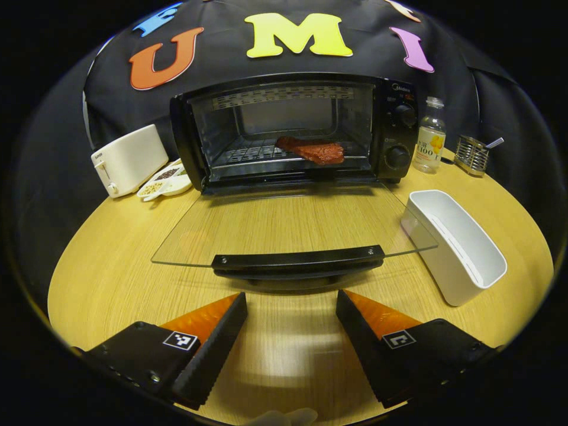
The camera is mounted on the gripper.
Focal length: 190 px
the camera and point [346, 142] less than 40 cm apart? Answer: yes
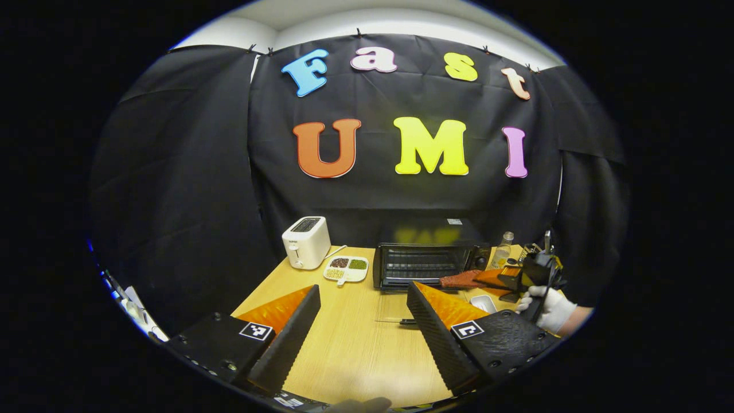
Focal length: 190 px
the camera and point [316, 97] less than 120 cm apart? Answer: yes
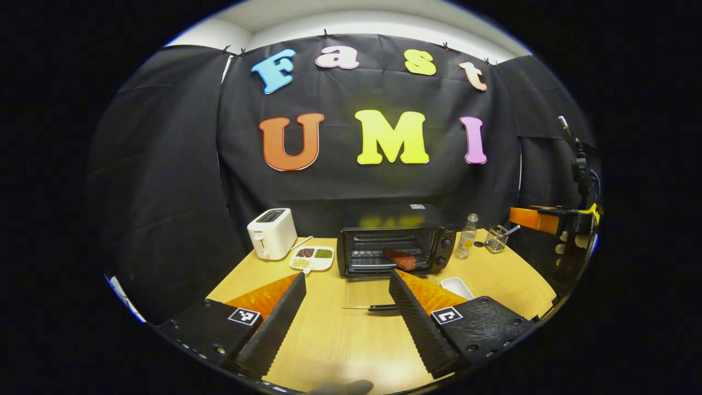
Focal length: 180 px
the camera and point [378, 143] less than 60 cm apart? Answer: no
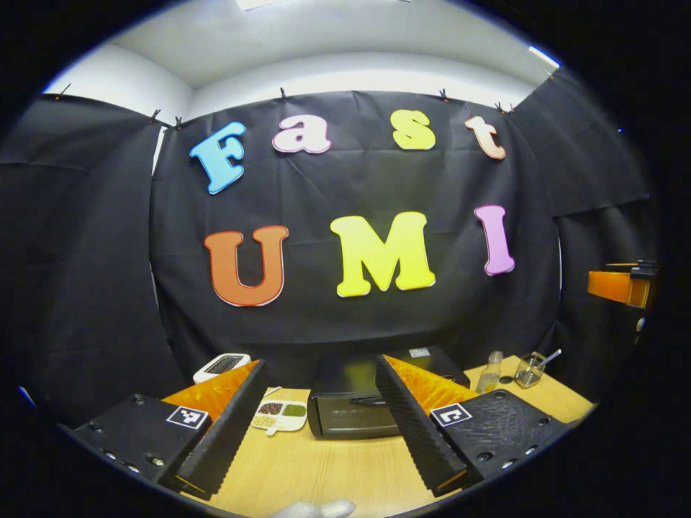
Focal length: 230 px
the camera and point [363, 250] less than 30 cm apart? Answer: no
